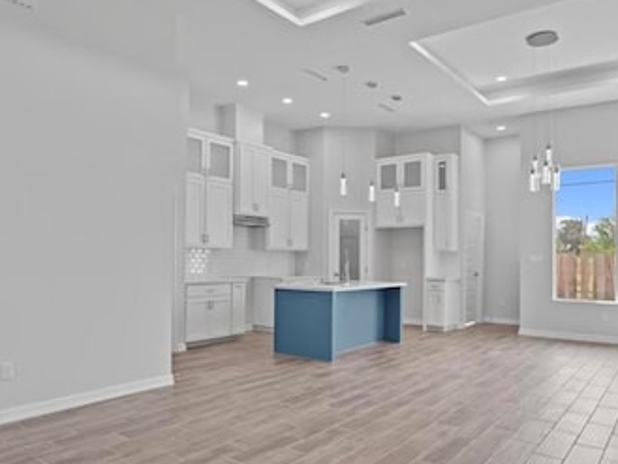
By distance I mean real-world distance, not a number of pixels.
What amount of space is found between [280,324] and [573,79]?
16.6 ft

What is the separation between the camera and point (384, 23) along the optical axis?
5.15 metres

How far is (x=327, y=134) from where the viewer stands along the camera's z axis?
30.4 ft

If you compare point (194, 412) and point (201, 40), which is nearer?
point (194, 412)

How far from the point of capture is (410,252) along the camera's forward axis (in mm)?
9426

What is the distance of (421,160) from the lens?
880 cm

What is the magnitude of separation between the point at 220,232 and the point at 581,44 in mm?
5110

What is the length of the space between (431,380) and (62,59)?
13.8 feet

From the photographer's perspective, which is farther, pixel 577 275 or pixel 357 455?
pixel 577 275

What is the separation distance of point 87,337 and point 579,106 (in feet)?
23.8

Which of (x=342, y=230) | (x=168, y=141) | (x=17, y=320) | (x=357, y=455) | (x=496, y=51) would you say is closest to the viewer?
(x=357, y=455)

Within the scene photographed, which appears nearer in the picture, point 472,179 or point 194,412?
point 194,412

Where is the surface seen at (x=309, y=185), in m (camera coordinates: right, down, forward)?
(0.00, -0.81, 9.29)

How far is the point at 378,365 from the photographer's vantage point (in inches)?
221

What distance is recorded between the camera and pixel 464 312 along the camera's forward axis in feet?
30.1

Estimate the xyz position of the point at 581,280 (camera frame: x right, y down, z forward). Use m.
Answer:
(4.02, 0.74, 7.67)

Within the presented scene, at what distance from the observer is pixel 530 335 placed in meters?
7.92

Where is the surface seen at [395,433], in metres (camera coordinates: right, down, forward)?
(0.58, 1.35, 3.43)

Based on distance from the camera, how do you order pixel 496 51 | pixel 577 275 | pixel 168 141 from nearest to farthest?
pixel 168 141, pixel 496 51, pixel 577 275

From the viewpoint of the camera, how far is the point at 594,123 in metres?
7.67

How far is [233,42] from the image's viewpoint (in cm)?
568

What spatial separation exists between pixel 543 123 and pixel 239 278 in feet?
17.1

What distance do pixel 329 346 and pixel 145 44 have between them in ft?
11.9
